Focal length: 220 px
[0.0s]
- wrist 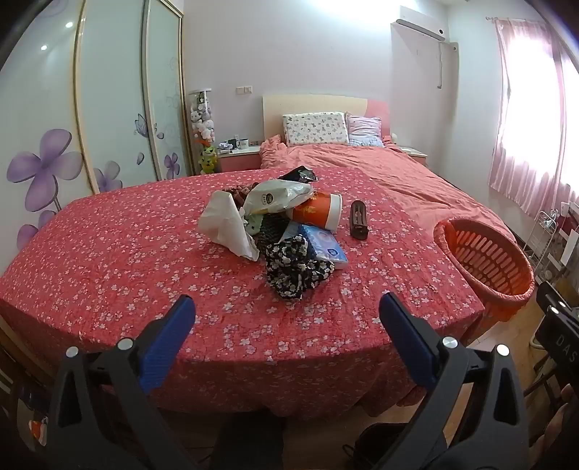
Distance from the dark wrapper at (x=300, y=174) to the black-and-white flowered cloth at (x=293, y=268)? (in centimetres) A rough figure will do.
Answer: 20 cm
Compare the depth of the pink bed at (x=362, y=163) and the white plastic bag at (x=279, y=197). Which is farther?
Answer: the pink bed
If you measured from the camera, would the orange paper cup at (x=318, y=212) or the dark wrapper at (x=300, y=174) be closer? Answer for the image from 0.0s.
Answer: the orange paper cup
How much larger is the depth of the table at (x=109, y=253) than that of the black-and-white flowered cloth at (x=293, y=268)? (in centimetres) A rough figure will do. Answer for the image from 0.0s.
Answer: 7 cm
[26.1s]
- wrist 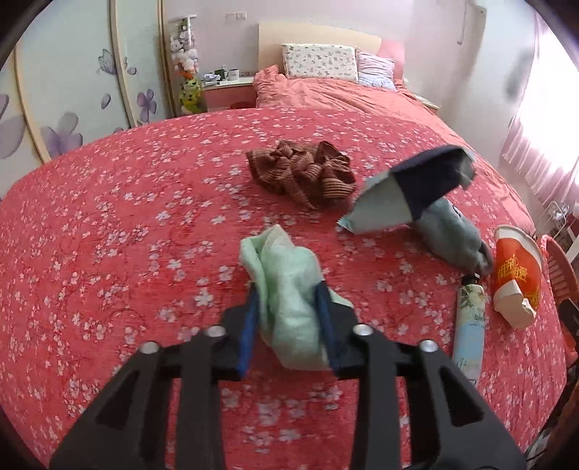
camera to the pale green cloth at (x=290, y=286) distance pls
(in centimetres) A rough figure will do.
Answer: 10 cm
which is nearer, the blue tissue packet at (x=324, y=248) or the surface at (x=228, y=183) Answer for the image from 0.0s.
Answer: the blue tissue packet at (x=324, y=248)
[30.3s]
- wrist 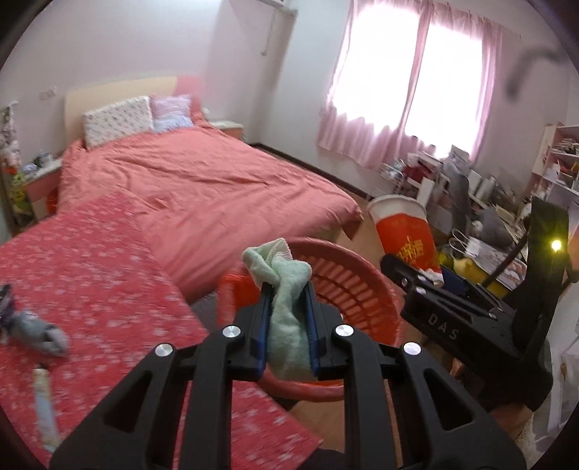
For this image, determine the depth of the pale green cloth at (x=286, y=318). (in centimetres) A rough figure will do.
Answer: 9 cm
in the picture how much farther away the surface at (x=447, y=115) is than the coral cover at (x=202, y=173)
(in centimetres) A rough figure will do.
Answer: 34 cm
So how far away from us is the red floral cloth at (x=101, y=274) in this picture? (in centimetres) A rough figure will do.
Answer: 23 cm
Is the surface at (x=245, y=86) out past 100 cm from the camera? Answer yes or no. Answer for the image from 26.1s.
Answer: yes
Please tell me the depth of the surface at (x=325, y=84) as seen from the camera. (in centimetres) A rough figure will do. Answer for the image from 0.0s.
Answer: 200 cm
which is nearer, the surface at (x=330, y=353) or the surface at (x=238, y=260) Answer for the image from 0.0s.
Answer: the surface at (x=330, y=353)
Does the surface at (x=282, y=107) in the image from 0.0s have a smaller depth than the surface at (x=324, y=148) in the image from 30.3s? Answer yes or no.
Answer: yes
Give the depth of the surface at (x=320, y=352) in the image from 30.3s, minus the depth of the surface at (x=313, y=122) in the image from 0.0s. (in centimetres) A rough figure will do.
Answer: -195 cm
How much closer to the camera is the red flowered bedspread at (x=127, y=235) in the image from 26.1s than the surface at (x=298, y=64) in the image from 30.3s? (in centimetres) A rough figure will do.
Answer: 205 cm
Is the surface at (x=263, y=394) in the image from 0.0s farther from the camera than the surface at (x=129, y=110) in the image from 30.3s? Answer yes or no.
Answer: no
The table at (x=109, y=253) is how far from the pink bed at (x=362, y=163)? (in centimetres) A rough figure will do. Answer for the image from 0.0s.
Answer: 171 cm
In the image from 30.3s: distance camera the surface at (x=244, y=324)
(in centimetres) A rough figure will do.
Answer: 8 cm
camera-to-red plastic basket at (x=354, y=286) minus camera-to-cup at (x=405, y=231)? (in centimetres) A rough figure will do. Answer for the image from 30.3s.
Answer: 23 cm
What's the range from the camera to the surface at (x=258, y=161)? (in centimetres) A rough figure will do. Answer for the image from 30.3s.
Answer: 135 cm
